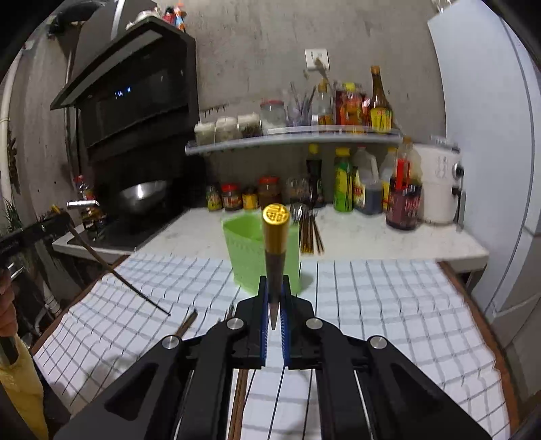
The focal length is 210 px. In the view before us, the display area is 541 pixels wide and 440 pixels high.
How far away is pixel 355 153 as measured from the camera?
695 millimetres

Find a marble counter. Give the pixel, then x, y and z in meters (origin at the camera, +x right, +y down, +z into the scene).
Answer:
(372, 240), at (0.284, 0.027, 0.550)

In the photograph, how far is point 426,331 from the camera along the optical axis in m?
0.249

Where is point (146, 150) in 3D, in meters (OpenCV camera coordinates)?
(-0.629, -0.403, 0.841)

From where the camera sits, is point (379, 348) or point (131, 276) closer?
point (379, 348)

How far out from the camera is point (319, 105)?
624mm

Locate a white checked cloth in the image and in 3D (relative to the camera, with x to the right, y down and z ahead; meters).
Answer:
(389, 305), at (0.214, 0.135, 0.323)

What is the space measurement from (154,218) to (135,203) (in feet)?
0.372

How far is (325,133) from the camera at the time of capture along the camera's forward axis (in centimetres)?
63.0

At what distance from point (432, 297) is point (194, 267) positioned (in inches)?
21.96

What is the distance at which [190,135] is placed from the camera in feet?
2.579

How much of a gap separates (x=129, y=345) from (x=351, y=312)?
1.335 feet

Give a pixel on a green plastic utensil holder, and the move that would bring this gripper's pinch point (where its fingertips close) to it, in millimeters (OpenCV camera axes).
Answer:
[247,250], offset (-46, -3, 229)

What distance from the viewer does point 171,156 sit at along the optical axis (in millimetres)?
842

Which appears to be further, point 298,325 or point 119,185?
point 119,185

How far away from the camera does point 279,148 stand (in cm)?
77.9

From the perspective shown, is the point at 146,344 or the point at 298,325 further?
the point at 146,344

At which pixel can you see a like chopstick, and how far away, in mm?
(276, 234), 66 mm

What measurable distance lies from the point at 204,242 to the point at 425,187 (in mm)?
756

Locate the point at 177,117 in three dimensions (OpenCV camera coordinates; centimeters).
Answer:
(-42.0, -49.6, 74.3)

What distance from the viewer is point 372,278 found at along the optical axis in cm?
40.5
